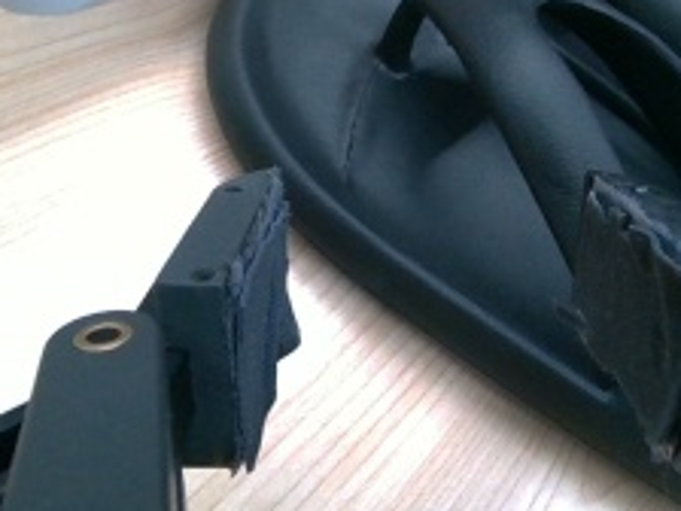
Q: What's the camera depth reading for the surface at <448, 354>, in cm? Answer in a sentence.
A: The distance from the camera to the surface at <448, 354> is 19.9 cm.
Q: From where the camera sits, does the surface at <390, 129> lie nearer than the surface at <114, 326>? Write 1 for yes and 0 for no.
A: 0
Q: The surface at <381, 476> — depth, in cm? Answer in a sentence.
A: The surface at <381, 476> sits 17.9 cm from the camera.
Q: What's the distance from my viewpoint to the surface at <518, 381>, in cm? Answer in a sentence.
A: The z-distance from the camera to the surface at <518, 381> is 18.4 cm.
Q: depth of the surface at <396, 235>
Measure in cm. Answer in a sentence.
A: The surface at <396, 235> lies at roughly 18.7 cm from the camera.
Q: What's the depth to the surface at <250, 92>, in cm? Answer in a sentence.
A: In this image, the depth of the surface at <250, 92> is roughly 19.2 cm.
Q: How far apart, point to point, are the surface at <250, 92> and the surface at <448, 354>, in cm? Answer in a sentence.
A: The segment joining the surface at <250, 92> and the surface at <448, 354> has a length of 9.7 cm.
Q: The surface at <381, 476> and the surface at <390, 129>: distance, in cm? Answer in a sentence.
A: The direct distance between the surface at <381, 476> and the surface at <390, 129> works out to 10.3 cm.
